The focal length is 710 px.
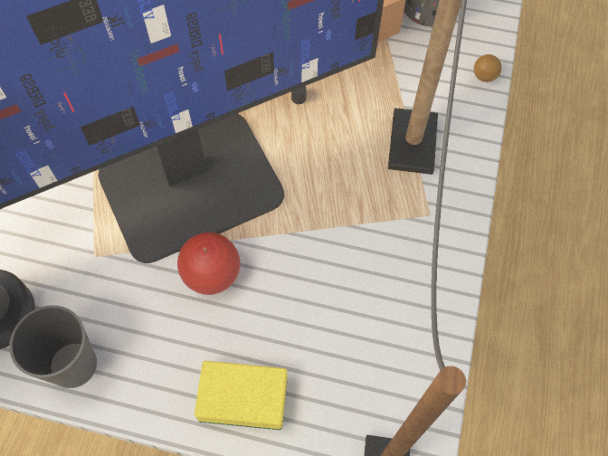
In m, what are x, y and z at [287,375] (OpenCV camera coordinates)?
(-0.020, 0.175, 0.843)

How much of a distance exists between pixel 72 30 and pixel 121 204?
13.39 inches

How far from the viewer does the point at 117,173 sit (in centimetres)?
97.0

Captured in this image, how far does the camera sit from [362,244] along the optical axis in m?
0.937

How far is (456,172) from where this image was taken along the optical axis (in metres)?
0.987

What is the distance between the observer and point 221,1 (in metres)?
0.701

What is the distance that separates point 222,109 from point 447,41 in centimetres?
27.3

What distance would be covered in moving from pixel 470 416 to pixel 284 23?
128.2cm

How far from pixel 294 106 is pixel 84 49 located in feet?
1.348

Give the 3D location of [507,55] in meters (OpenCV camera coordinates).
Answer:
(0.306, -0.260, 1.076)

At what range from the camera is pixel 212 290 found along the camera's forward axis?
2.834ft

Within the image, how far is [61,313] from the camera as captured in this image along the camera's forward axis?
31.52 inches

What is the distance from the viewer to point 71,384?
82.4cm

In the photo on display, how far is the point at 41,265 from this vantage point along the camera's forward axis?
3.020 feet

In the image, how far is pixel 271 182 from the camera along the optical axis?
0.965 meters

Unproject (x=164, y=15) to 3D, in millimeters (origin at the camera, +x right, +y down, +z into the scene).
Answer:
(-134, -204, 682)

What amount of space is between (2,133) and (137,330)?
297 millimetres
